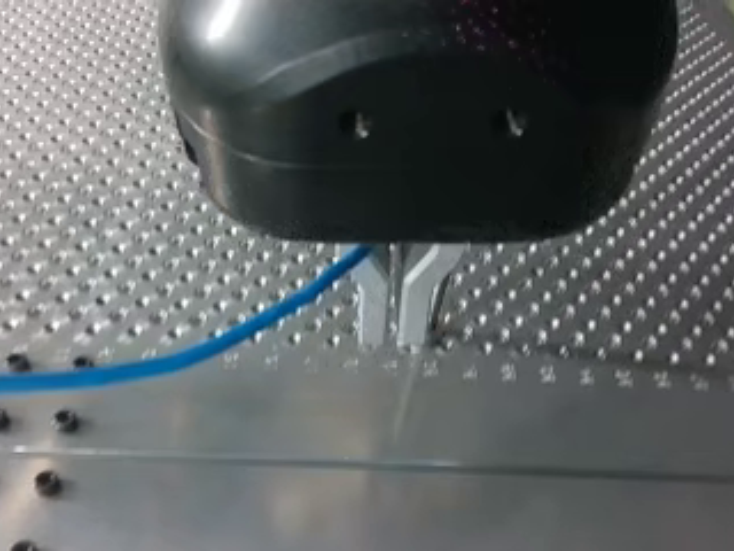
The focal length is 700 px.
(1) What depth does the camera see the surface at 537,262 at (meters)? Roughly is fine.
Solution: That's 0.42 meters.
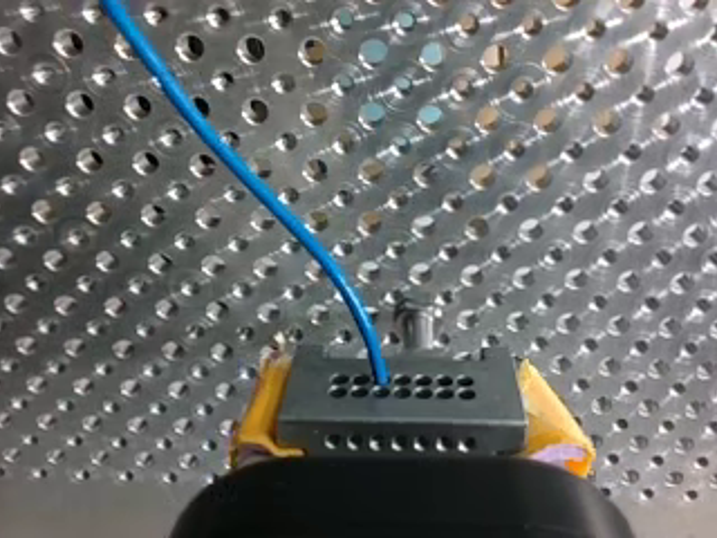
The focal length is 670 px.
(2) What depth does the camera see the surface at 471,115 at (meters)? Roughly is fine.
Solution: That's 0.23 meters.
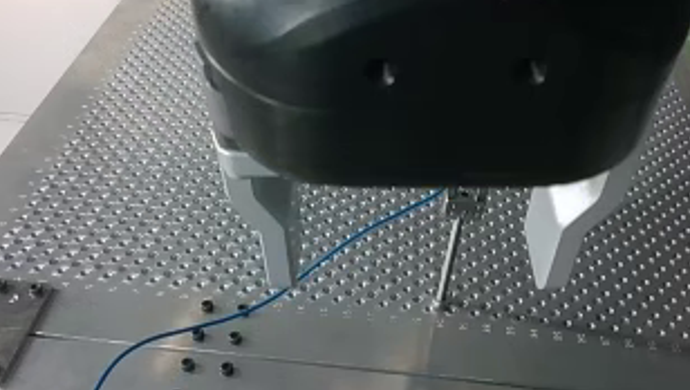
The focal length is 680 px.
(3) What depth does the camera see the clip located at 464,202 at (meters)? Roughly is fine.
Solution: That's 0.51 meters.
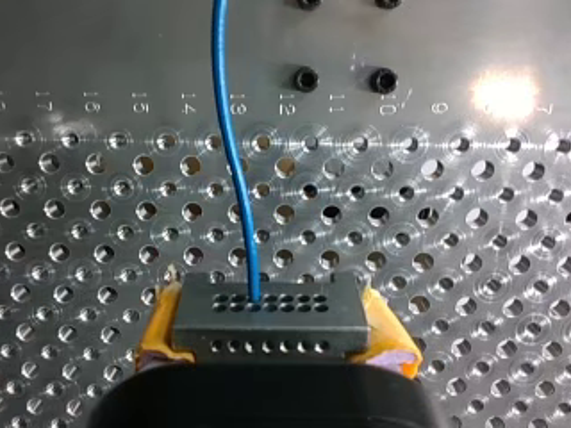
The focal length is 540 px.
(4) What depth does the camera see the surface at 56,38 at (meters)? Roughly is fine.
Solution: That's 0.21 meters.
